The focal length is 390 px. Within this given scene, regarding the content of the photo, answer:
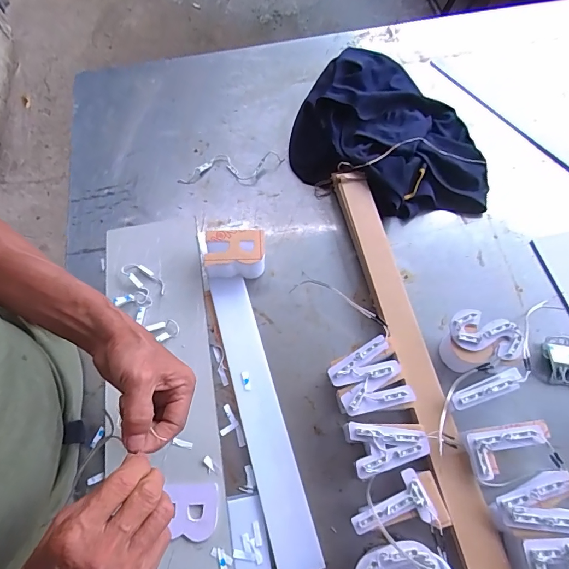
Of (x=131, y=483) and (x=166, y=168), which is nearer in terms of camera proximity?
(x=131, y=483)

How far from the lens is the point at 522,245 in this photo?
58.6 centimetres

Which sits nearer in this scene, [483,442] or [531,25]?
[483,442]

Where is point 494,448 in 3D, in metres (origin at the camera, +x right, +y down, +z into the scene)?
(0.229, 0.179, 0.418)

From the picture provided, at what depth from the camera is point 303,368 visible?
0.506 metres

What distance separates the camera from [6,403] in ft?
0.971

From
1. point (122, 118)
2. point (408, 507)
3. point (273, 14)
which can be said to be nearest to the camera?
point (408, 507)

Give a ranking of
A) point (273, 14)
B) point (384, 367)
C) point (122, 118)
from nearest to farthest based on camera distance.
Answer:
point (384, 367), point (122, 118), point (273, 14)

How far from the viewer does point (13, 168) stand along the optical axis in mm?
1624

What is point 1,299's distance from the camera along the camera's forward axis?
1.192ft

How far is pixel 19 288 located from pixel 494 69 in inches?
33.15

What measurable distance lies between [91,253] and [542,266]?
0.671 m

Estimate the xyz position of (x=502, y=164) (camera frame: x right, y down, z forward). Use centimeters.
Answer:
(36.5, -20.1, 65.4)

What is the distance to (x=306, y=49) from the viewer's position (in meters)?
0.767

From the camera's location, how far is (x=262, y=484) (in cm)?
44.4

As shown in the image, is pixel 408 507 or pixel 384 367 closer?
pixel 408 507

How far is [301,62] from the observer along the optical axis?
756 mm

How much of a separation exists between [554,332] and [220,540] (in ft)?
1.619

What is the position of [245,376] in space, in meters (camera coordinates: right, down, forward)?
(-0.051, 0.119, 0.496)

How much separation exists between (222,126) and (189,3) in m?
1.829

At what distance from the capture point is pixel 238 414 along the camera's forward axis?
18.86 inches

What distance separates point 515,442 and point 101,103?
0.818m

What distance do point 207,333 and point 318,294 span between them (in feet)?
0.532
